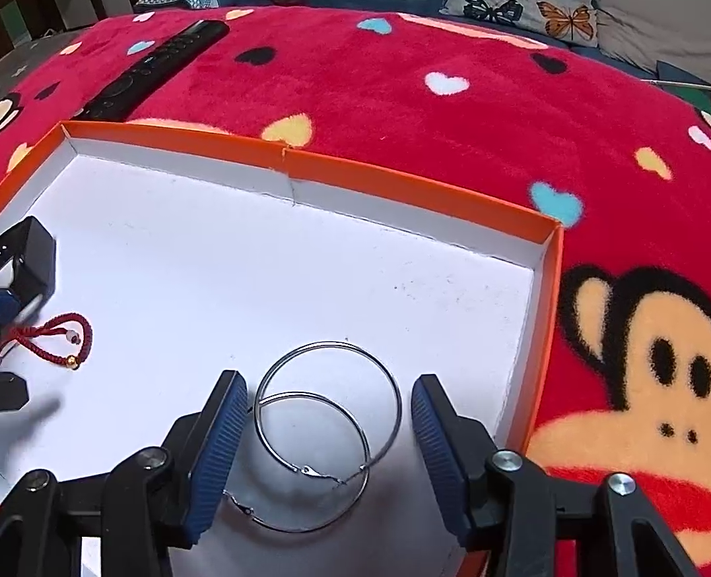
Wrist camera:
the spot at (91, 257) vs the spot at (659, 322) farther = spot at (91, 257)
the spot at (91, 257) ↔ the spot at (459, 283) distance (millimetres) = 174
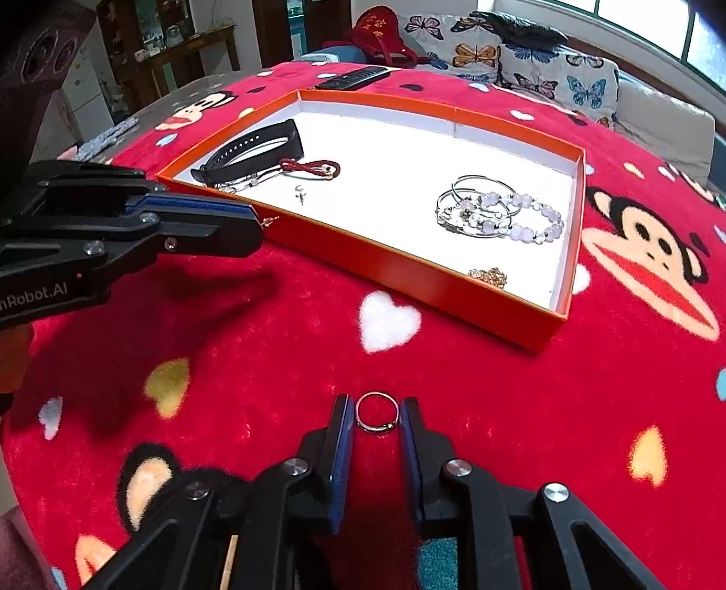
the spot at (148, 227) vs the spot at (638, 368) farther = spot at (638, 368)
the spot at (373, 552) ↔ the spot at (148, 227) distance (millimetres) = 138
